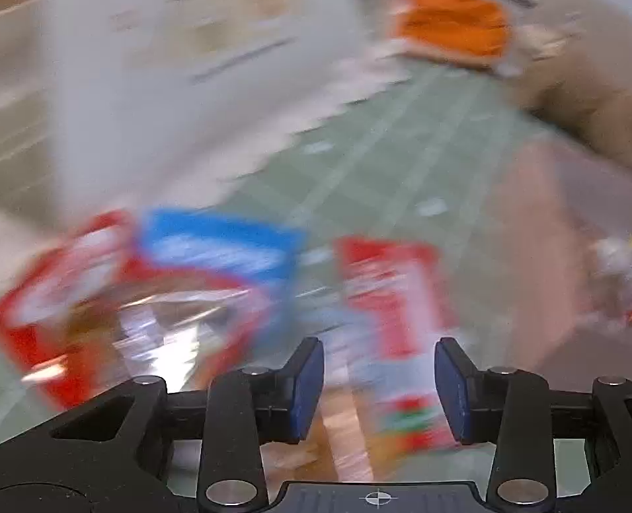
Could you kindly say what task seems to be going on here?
Probably picking up or sorting packets

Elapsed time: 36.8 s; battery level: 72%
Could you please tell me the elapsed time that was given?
36.8 s

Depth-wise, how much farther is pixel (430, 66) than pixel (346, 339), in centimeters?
Close to 31.8 centimeters.

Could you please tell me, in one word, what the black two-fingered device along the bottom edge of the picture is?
Gripper

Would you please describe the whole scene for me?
The view is blurry and looks down on a green surface with a pattern of pale lines. Several colourful packets in red, blue and other colours lie in the foreground, in front of a pair of black jaws. A white panel with a scalloped edge is at the upper left, and something bright orange is near the top.

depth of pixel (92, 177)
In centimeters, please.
Depth: 25.6 centimeters.

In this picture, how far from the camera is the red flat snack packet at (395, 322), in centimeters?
Maybe 27.3 centimeters.

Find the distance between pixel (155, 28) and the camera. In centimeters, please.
About 27.1 centimeters from the camera.

